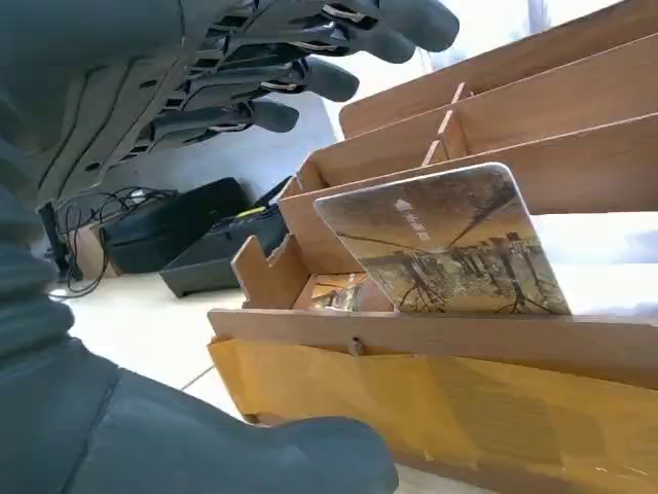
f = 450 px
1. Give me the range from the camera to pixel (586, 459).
Its depth is about 12.1 cm.
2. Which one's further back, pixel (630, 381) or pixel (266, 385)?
I'd go with pixel (266, 385).
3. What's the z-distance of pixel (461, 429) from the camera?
Approximately 14.6 cm.
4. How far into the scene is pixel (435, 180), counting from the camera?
Roughly 9.3 cm from the viewpoint.
